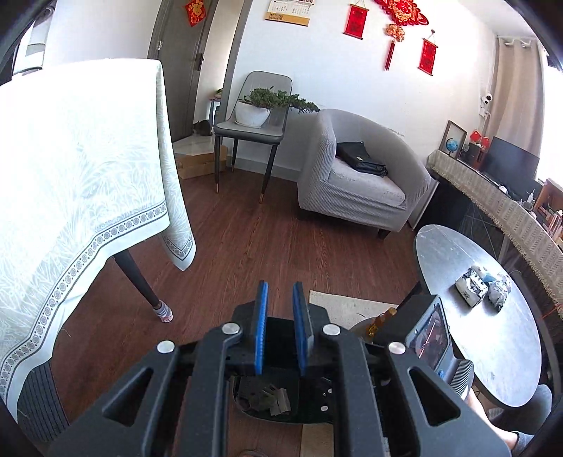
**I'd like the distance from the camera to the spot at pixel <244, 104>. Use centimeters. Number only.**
110.7

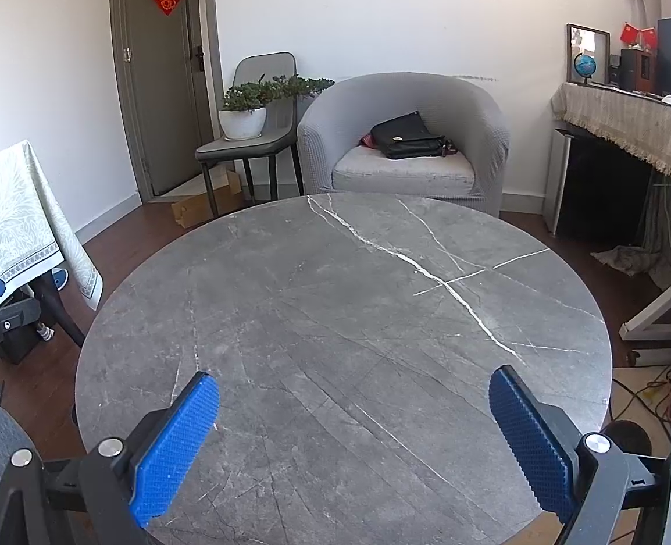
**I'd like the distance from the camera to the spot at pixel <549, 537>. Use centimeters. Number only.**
44.9

